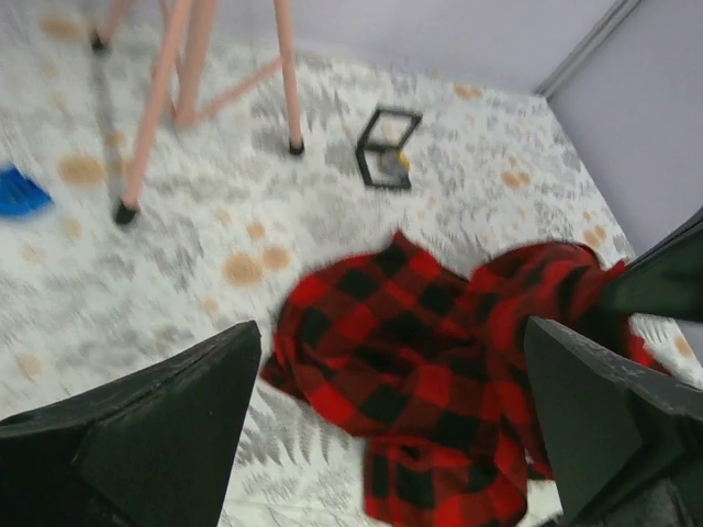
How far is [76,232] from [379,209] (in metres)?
0.338

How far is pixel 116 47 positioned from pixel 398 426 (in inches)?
21.35

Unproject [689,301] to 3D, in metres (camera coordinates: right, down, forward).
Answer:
(0.177, 0.020, 0.229)

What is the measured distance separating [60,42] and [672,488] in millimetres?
681

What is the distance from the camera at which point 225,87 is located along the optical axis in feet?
2.059

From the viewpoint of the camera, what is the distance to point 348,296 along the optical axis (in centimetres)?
51.3

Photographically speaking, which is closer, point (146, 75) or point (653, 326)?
point (146, 75)

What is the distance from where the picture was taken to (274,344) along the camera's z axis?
0.476 metres

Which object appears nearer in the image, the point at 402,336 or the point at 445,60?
the point at 402,336

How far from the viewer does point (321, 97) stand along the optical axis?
69.2cm

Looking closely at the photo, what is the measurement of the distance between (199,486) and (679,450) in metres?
0.095

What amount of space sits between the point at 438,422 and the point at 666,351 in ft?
1.707

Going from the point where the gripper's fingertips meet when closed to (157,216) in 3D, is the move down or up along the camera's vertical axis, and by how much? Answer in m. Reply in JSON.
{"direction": "up", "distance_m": 0.067}

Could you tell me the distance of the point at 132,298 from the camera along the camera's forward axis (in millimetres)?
448

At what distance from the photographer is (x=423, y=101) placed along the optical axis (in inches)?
31.28

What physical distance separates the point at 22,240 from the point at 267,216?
22.4cm

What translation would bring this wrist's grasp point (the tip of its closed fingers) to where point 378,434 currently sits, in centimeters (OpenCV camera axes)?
(1.3, 13.9, 29.0)

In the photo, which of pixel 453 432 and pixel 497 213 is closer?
pixel 453 432

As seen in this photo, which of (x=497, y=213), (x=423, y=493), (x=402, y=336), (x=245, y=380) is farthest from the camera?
(x=497, y=213)

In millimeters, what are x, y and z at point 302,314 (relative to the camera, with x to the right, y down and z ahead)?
(-48, 52, 487)

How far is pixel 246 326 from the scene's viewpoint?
0.142 meters

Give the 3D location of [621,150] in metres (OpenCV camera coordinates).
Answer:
(0.525, -0.220, 0.869)

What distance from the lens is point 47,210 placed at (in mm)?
460

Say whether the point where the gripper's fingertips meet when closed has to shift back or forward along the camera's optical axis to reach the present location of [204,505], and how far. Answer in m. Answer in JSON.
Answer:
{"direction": "back", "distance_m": 0.038}

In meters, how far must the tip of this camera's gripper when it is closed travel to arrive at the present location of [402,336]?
0.377

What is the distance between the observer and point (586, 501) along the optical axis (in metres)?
0.096

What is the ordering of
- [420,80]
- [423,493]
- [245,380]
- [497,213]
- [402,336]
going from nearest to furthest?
[245,380], [423,493], [402,336], [497,213], [420,80]
